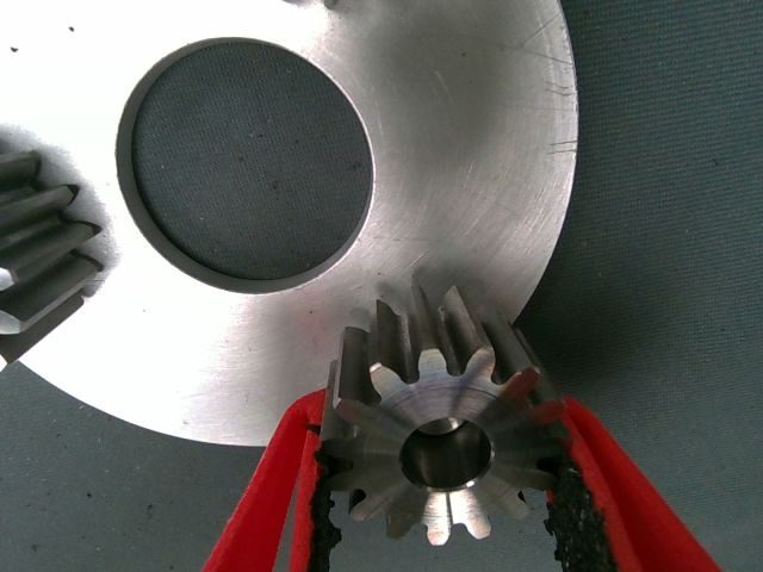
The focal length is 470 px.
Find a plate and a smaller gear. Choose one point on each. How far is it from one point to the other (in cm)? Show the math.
Plate: pixel (477, 179), depth ≈ 9.8 cm
Smaller gear: pixel (434, 447), depth ≈ 8.4 cm
Gap across the image ≈ 5.3 cm
Depth gap = 9.8 − 8.4 = 1.4 cm
Straight-line distance = √(gap across the image² + depth gap²) = √(5.3² + 1.4²) = 5.5 cm
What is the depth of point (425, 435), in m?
0.086
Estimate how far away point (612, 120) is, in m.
0.104
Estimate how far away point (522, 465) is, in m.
0.079
